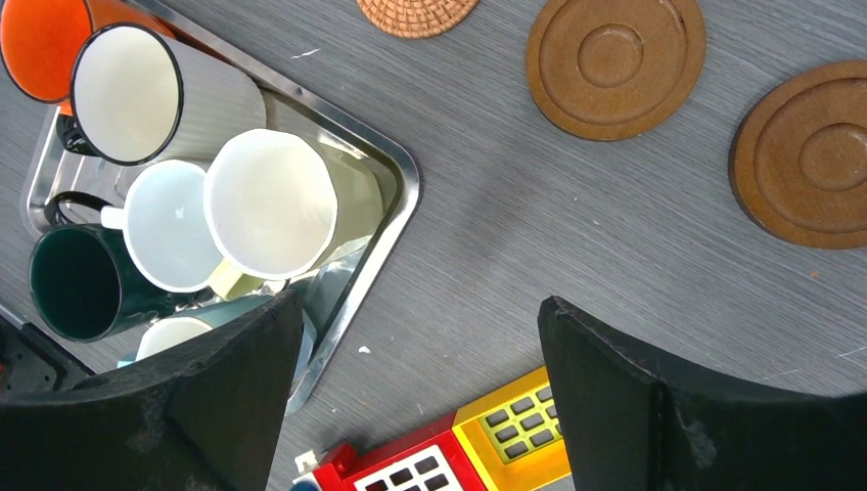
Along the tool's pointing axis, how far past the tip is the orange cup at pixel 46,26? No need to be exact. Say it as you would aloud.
Ten inches
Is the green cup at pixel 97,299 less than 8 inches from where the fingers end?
No
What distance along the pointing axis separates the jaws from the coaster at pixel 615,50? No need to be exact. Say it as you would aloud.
Eight inches
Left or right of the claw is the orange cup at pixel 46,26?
Left
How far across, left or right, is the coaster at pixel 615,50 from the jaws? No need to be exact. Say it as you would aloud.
Right five inches
